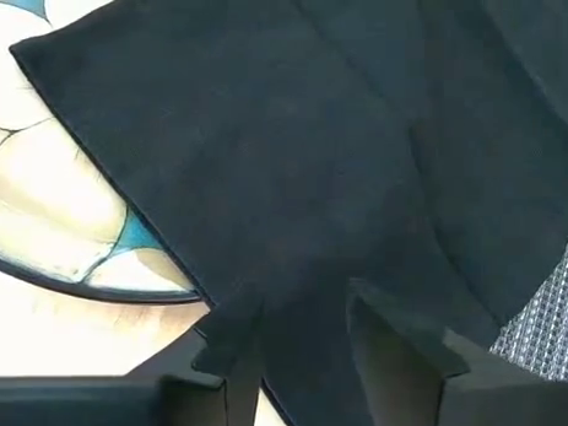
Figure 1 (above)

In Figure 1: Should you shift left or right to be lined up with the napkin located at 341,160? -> Right, I think.
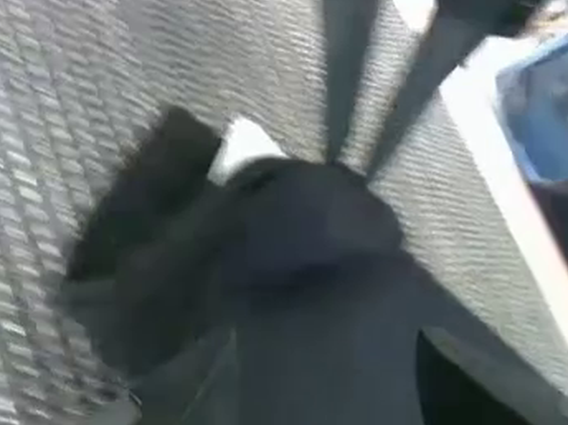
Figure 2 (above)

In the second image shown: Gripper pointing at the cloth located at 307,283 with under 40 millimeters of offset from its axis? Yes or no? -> Yes.
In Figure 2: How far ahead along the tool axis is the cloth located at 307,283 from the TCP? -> Something like 71 millimeters.
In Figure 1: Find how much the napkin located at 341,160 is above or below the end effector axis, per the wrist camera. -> Approximately 22 millimeters up.
